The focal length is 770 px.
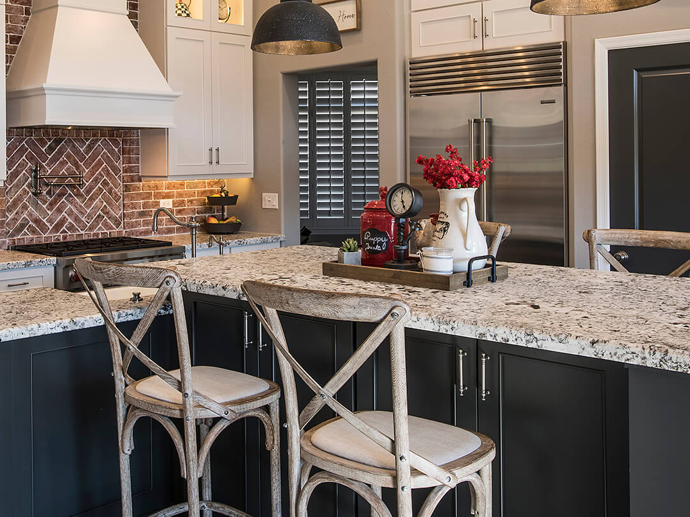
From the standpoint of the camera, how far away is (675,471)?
1569mm

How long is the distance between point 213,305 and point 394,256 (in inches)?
27.3

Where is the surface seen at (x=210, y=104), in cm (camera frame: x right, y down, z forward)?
(-99, -113, 564)

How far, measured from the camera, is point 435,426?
192 cm

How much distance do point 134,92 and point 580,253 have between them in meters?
2.93

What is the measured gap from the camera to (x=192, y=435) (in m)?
2.22

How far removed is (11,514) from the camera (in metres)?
2.58

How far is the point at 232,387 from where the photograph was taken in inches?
91.6

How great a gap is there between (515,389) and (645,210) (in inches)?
92.1

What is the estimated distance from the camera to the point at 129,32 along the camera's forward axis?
16.8ft

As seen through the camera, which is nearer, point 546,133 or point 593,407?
point 593,407

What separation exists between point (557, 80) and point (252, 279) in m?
2.52

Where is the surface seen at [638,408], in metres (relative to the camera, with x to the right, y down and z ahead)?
(0.61, 0.31, 1.61)

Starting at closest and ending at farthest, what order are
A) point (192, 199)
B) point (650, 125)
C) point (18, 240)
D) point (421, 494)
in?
point (421, 494)
point (650, 125)
point (18, 240)
point (192, 199)

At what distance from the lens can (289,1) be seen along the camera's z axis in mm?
3100

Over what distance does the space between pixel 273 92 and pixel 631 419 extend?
4.61 meters

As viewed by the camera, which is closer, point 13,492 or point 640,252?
point 13,492

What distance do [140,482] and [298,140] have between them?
3.50 metres

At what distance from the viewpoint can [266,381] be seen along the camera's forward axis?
2399 millimetres

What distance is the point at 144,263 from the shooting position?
4821 millimetres

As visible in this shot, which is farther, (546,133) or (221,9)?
(221,9)

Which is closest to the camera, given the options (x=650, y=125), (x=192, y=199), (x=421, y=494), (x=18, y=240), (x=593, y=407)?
(x=593, y=407)

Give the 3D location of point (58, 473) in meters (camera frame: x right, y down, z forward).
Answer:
(-0.98, 0.74, 2.71)
